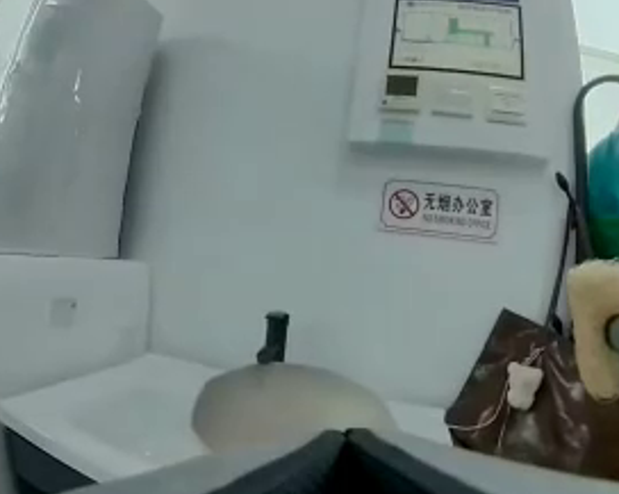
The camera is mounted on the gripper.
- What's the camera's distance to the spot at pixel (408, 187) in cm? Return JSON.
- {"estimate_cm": 72.4}
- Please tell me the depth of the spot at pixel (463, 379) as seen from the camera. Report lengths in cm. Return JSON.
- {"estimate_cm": 65.0}
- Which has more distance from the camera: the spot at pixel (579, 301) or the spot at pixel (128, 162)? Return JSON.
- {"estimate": "spot at pixel (128, 162)"}
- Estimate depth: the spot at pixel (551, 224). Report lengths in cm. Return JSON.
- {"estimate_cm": 62.5}
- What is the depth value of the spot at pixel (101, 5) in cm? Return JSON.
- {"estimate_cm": 65.9}
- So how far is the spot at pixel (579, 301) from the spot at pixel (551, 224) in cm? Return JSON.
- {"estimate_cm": 57.5}
